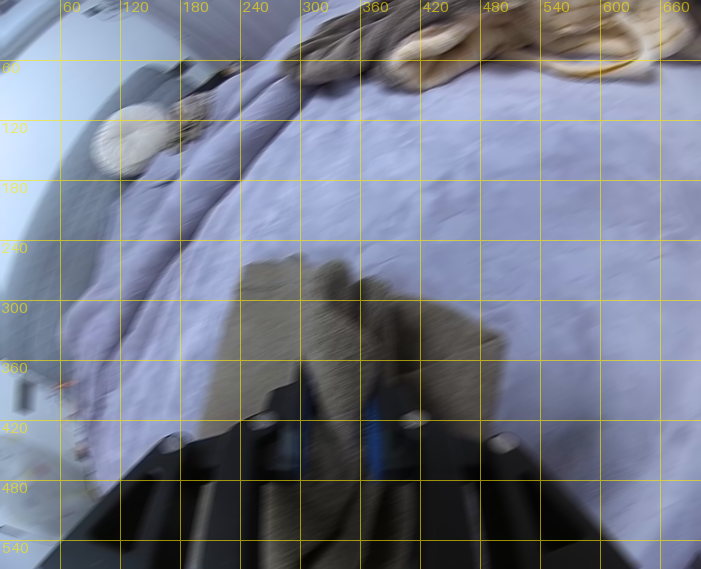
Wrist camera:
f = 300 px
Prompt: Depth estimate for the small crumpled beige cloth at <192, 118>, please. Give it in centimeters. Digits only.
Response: 85.4

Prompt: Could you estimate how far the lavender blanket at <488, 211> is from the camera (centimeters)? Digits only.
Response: 16.8

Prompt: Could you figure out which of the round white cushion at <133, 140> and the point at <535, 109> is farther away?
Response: round white cushion at <133, 140>

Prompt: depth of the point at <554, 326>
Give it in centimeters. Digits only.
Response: 12.8

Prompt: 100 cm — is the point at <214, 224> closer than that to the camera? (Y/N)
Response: Y

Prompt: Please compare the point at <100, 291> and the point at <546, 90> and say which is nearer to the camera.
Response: point at <546, 90>

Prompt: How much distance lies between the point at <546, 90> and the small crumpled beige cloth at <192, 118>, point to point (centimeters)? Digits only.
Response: 110.9

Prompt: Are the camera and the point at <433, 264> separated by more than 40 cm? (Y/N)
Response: N

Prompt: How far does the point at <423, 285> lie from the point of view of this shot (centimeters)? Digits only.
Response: 18.5

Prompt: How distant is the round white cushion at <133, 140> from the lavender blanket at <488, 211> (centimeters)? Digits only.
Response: 131.5

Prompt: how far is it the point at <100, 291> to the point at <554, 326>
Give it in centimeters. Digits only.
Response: 93.9

